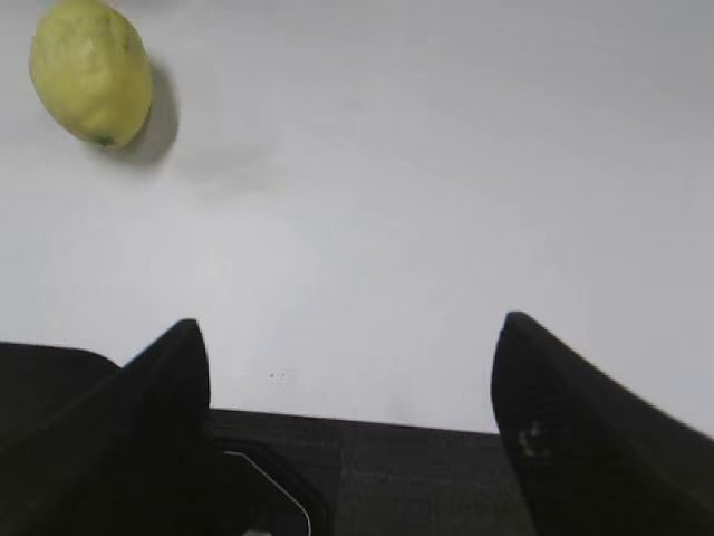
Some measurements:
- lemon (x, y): 93,73
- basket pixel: Not visible.
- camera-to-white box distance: No white box in view.
